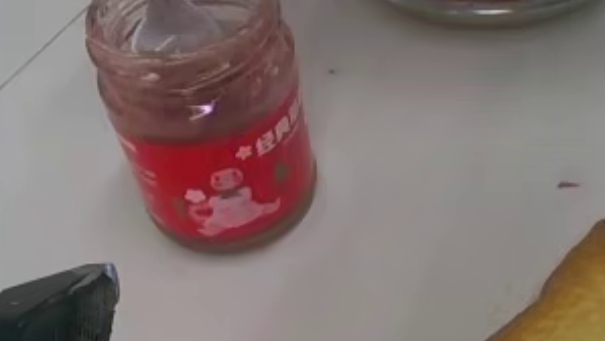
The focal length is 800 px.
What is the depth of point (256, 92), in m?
0.218
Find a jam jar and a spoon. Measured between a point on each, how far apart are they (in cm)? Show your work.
Jam jar: pixel (208, 116), depth: about 21.4 cm
Spoon: pixel (171, 25), depth: about 21.4 cm
Offset in the image plane: about 2.6 cm
Depth offset = 21.4 - 21.4 = 0.0 cm
Total distance = sqrt(offset in the image plane^2 + depth offset^2) = sqrt(2.6^2 + 0.0^2) = 2.6 cm
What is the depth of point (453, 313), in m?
0.235
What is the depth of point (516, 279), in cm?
24.0
